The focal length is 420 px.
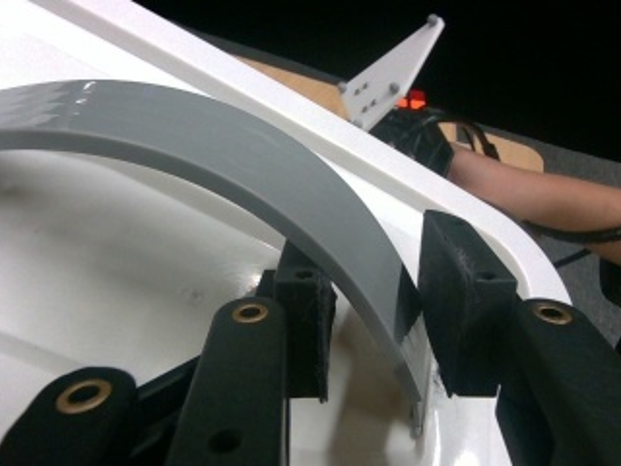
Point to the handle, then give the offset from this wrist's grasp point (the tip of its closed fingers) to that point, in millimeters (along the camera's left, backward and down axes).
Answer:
[220,146], offset (33, 35, -23)

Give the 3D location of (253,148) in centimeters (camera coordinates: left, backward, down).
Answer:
(1.1, -8.3, -1.6)

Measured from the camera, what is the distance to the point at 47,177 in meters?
0.123

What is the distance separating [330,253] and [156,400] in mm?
36

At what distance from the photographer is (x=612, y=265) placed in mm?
387

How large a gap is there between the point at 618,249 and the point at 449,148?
189 millimetres

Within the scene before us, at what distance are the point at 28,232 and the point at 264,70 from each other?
46.8 centimetres

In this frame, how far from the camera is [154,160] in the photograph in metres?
0.071

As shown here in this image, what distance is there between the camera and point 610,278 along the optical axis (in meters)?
0.383

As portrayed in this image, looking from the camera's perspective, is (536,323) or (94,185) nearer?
(536,323)

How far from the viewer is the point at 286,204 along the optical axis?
0.076 meters

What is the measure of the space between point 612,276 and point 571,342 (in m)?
0.409

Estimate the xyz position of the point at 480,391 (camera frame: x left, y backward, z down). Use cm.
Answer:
(-3.2, -7.7, 3.0)

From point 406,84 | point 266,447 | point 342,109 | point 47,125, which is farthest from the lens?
point 342,109

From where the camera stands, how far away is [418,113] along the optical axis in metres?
0.289

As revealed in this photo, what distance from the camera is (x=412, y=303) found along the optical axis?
0.096 meters

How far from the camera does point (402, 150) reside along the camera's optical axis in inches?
11.50

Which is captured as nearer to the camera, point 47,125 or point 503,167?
point 47,125
